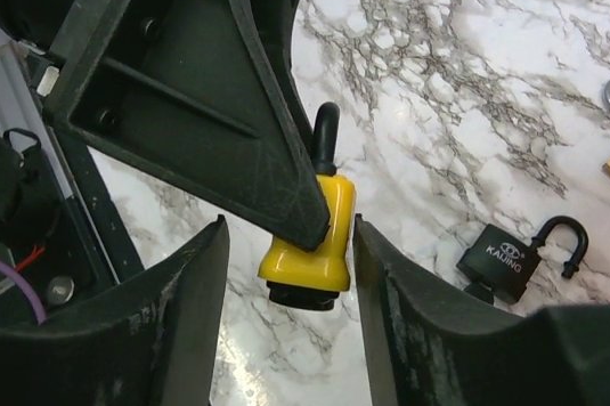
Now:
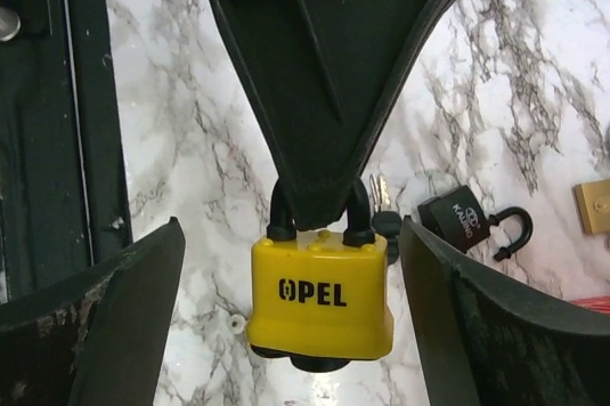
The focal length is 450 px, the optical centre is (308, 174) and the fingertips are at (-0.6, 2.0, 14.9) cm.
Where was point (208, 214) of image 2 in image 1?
[273, 367]
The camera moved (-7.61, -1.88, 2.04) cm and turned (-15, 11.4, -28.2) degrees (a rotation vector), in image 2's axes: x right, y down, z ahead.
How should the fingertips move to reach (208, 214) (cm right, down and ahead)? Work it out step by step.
Same point in image 1: (273, 367)
Lens distortion: small
Corrected for the turn = (273, 367) rotated by (15, -11.4, 28.2) degrees = (130, 190)
Disparity in x = 130 - 208 = -78 px
Pixels from centre = 130 - 308 = -178 px
Depth = (focal length × move right - pixels from centre × move ahead) / disparity = (450 × (-7.61) - (-178) × 2.04) / (-78) = (-3424.5 - (-363.12)) / (-78) = -3061.38 / (-78) = 39.2 cm
Right of the camera = (x - centre x) × depth / focal length = (208 - 308) × 39.2 / 450 = -8.7 cm
Down from the camera = (y - centre y) × depth / focal length = (214 - 174) × 39.2 / 450 = 3.5 cm
Offset = (right, down, depth) - fingertips = (-8.7, 3.5, 39.2) - (-0.6, 2.0, 14.9) = (-8.1, 1.5, 24.3) cm
Would closing now pinch that exact spot? no
